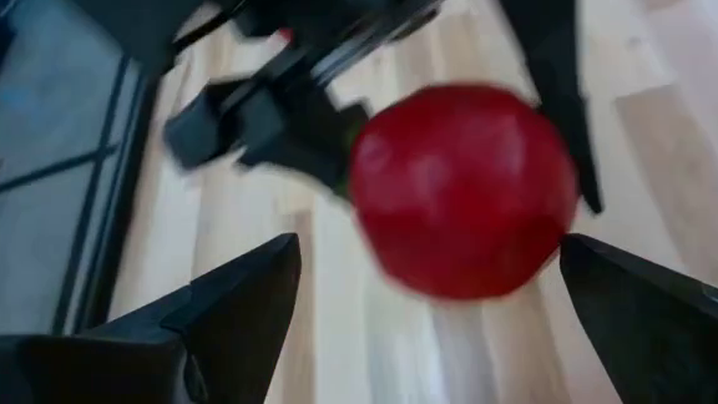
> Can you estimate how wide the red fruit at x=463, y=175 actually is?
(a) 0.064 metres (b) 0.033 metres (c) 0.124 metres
a
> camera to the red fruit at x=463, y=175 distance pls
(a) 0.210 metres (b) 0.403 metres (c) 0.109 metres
c
